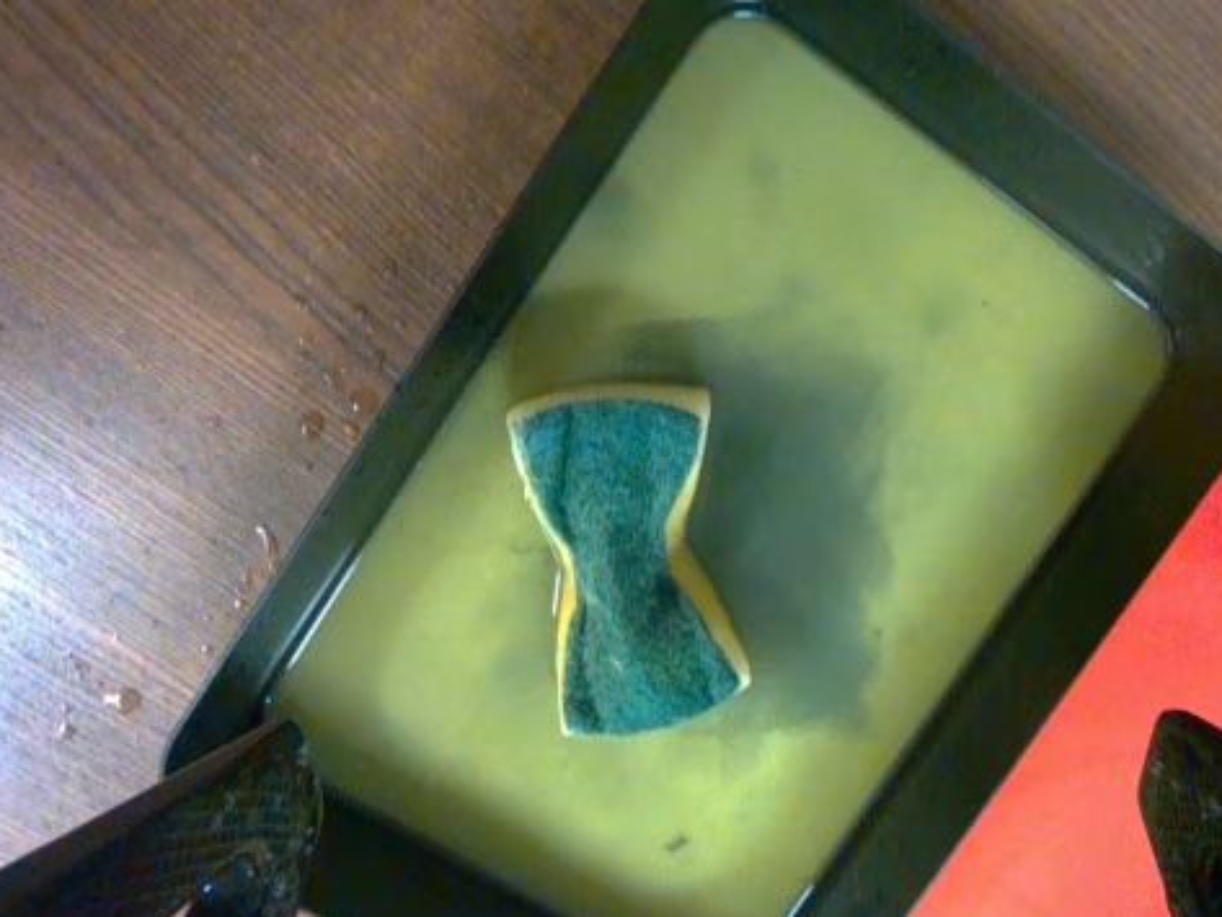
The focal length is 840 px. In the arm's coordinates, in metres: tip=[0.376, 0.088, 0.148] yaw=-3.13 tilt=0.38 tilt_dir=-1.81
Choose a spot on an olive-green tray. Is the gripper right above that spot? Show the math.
Olive-green tray: pixel (735, 866)
Where the gripper would land: (683, 546)
Error right in the picture ≈ 0.018 m
Error up in the picture ≈ -0.106 m
Picture right, in the arm's axes = (cos(yaw), sin(yaw)) = (cos(-3.13), sin(-3.13)) = (-1.000, -0.012)
Picture up, in the arm's axes = (-sin(yaw), cos(yaw)) = (0.012, -1.000)
Move = error right × picture right + error up × picture up = 0.018 × (-1.000, -0.012) + (-0.106) × (0.012, -1.000) = (-0.019, 0.106) m
New position = tip + move = (0.376, 0.088) + (-0.019, 0.106) = (0.357, 0.194) m
Length of the move = √((-0.019)² + 0.106²) = 0.108 m
Lined up (within 0.02 m)? 0.108 ≥ 0.02, so no
